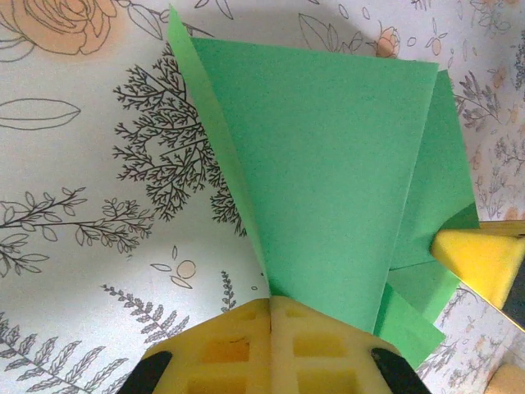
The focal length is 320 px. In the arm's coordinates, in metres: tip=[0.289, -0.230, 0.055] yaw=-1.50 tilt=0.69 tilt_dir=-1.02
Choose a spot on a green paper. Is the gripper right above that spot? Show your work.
Green paper: at (402, 326)
Where the gripper would land: (211, 274)
Offset right in the picture ≈ 0.085 m
Offset up in the picture ≈ -0.038 m
Picture right, in the arm's axes = (cos(yaw), sin(yaw)) = (cos(-1.50), sin(-1.50)) = (0.071, -0.997)
Picture up, in the arm's axes = (-sin(yaw), cos(yaw)) = (0.997, 0.071)
Move = offset right × picture right + offset up × picture up = 0.085 × (0.071, -0.997) + (-0.038) × (0.997, 0.071) = (-0.032, -0.087) m
New position = tip + move = (0.289, -0.230) + (-0.032, -0.087) = (0.257, -0.317) m
Length of the move = √((-0.032)² + (-0.087)²) = 0.093 m
Lined up (within 0.02 m)? 0.093 ≥ 0.02, so no
